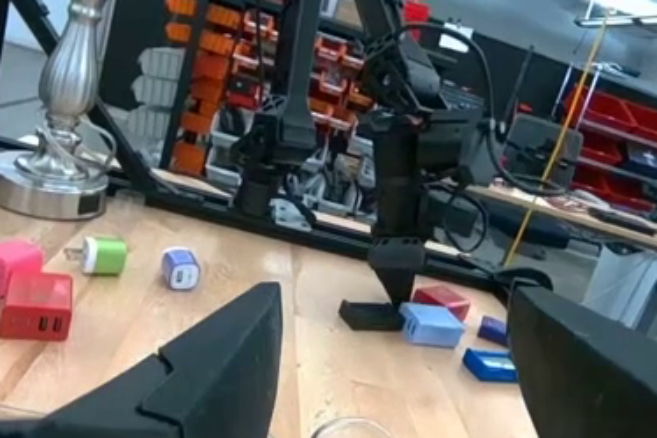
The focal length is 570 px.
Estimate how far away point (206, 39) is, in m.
2.41
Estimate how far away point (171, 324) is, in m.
0.47
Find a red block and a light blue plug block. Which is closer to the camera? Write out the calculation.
Red block: pixel (41, 292), depth ≈ 39.7 cm
Light blue plug block: pixel (434, 329), depth ≈ 55.8 cm
Compare the depths: 39.7 < 55.8
Closer to the camera: red block
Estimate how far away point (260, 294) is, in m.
0.10
